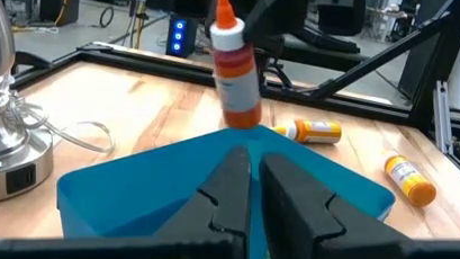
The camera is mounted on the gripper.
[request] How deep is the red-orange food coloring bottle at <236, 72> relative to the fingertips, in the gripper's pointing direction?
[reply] around 151 mm
